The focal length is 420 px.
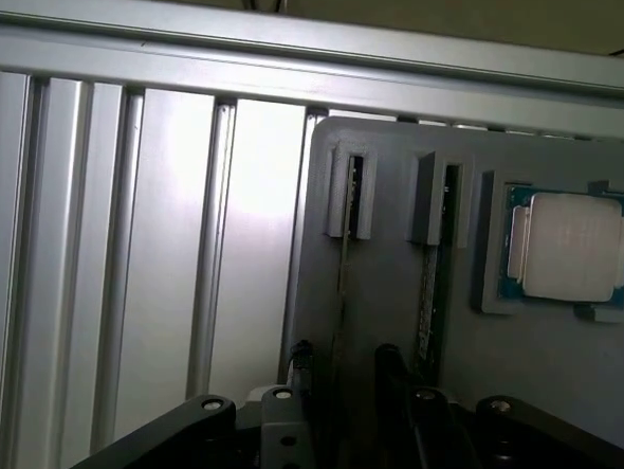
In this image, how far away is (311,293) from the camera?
6.73 inches

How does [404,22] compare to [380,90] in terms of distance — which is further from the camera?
[404,22]

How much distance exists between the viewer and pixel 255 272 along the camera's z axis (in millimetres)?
182

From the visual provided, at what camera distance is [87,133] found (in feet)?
0.583

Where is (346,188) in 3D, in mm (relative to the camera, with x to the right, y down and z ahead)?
(12, -16, 151)

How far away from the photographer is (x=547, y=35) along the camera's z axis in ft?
3.366

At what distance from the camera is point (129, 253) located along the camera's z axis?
0.180 m

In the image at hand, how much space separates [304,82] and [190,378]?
0.139 meters

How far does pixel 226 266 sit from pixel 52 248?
0.248 ft

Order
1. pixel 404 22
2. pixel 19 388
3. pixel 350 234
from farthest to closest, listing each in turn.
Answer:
1. pixel 404 22
2. pixel 19 388
3. pixel 350 234

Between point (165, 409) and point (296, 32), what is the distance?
0.173 m

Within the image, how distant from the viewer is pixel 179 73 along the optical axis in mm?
176

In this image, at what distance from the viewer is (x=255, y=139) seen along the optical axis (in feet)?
0.591

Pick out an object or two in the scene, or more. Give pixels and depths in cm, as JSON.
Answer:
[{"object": "holder", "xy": [390, 293], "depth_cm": 17.2}, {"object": "silver processor chip", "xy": [568, 247], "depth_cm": 16.2}]

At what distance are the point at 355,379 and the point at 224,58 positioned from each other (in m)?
0.148

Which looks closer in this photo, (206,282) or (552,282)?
(552,282)

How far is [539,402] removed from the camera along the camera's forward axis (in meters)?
0.177

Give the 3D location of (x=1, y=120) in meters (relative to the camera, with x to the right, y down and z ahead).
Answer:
(-0.133, -0.049, 0.175)
